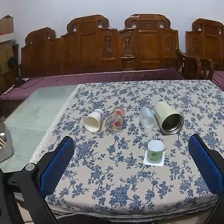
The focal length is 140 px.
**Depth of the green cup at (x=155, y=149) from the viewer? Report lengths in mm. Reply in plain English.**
The green cup at (x=155, y=149) sits 375 millimetres from the camera.

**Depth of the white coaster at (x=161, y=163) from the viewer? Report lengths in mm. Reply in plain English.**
The white coaster at (x=161, y=163) sits 394 millimetres from the camera.

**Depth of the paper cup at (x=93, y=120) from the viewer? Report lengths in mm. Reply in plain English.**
The paper cup at (x=93, y=120) sits 519 millimetres from the camera.

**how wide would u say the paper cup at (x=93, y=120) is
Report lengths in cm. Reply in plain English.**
Edge to edge, the paper cup at (x=93, y=120) spans 6.7 centimetres.

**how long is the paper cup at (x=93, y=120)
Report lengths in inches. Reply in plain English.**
Physically, the paper cup at (x=93, y=120) is about 3.8 inches in length.

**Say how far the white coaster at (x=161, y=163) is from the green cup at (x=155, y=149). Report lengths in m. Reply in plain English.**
The actual distance between the white coaster at (x=161, y=163) and the green cup at (x=155, y=149) is close to 0.064 metres.

